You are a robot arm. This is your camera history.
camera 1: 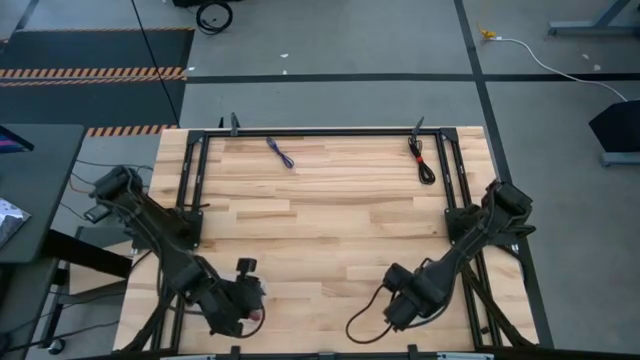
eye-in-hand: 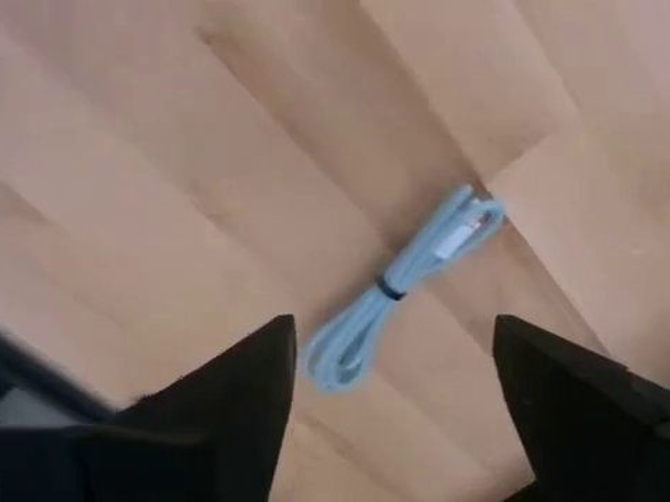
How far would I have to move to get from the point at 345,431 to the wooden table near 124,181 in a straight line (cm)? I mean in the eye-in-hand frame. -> 16.2
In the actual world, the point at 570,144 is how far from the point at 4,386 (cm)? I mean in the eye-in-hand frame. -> 27.2
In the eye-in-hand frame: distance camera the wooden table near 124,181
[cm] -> 18.1
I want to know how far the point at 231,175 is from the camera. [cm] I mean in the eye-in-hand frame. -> 18.1
